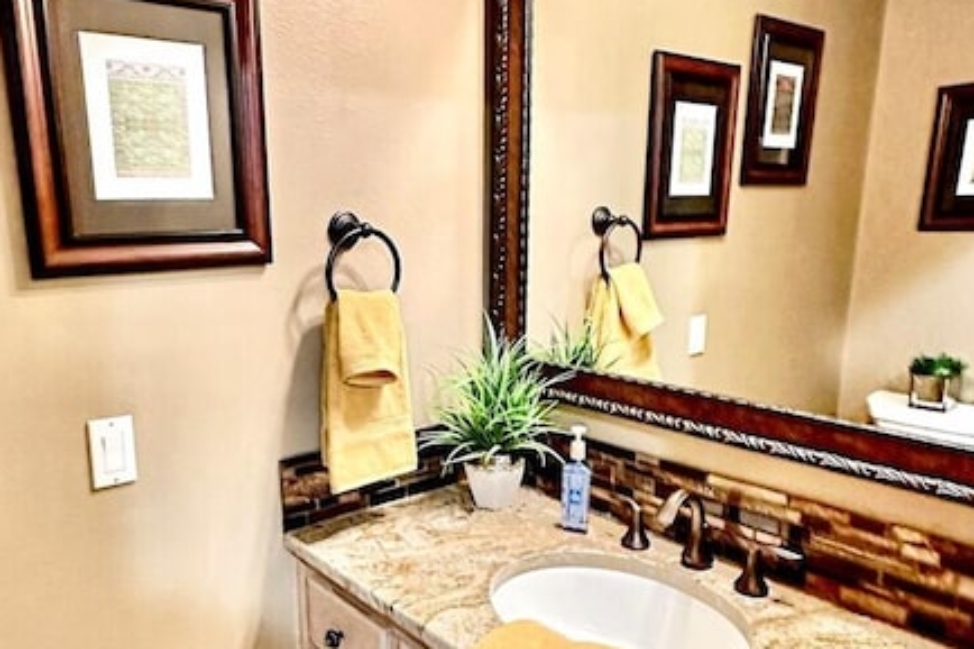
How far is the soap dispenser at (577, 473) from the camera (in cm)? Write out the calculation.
Endpoints: (578, 425), (574, 532)
Physical size ≈ 21.5 cm
Apparent size = √((578 − 574)² + (532 − 425)²) = 107 px
Focal length ≈ 770 px
Distance from the camera = focal length × physical size / apparent size = 770 × 21.5 / 107 = 154.7 cm
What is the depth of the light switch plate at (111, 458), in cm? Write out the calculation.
Endpoints: (108, 417), (115, 489)
Physical size ≈ 12.5 cm
Apparent size = √((115 − 108)² + (489 − 417)²) = 72 px
Distance from the camera = focal length × physical size / apparent size = 770 × 12.5 / 72 = 133.7 cm
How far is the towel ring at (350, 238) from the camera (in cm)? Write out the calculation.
Endpoints: (334, 212), (334, 299)
Physical size ≈ 17.2 cm
Apparent size = 299 − 212 = 87 px
Distance from the camera = focal length × physical size / apparent size = 770 × 17.2 / 87 = 152.2 cm
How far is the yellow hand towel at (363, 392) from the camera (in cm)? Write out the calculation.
Endpoints: (353, 289), (368, 487)
Physical size ≈ 39.2 cm
Apparent size = √((368 − 353)² + (487 − 289)²) = 199 px
Distance from the camera = focal length × physical size / apparent size = 770 × 39.2 / 199 = 151.7 cm
